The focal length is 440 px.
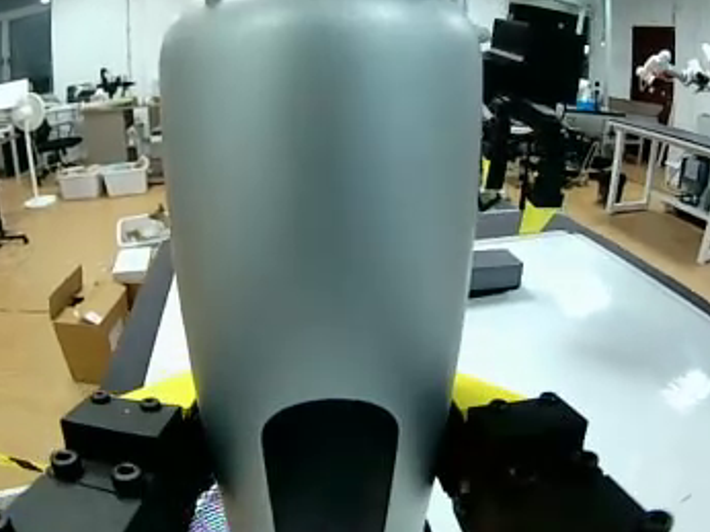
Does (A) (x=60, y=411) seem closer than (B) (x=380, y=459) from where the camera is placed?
No

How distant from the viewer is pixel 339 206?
62 mm

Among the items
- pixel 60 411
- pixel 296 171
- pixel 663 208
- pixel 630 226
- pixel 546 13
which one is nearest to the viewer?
pixel 296 171

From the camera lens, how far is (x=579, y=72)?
0.971ft

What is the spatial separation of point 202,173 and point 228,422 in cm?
4.8

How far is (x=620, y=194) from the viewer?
10.438 ft

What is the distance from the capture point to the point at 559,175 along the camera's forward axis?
319 mm

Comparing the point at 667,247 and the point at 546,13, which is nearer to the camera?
the point at 546,13

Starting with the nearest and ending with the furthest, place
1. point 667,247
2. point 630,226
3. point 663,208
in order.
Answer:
1. point 667,247
2. point 630,226
3. point 663,208

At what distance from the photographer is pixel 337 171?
0.060 meters

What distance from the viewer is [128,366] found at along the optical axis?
329 mm

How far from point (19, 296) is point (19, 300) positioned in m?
0.049

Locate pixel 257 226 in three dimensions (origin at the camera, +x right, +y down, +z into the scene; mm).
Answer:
(-14, -6, 63)

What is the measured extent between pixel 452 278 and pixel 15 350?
1959 mm

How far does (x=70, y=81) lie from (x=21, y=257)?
11.030 ft

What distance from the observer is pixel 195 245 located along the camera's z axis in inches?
2.70

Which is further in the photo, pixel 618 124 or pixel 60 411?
pixel 618 124

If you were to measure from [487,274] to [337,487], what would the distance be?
395 mm

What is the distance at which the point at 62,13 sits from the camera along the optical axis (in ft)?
12.256

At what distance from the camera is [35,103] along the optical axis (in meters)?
2.789

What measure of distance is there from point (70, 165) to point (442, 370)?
186.69 inches

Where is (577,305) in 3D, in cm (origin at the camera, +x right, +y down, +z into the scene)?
(24.5, 4.9, 43.4)

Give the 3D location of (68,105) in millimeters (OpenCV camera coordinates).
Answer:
(-3051, -1629, 3660)
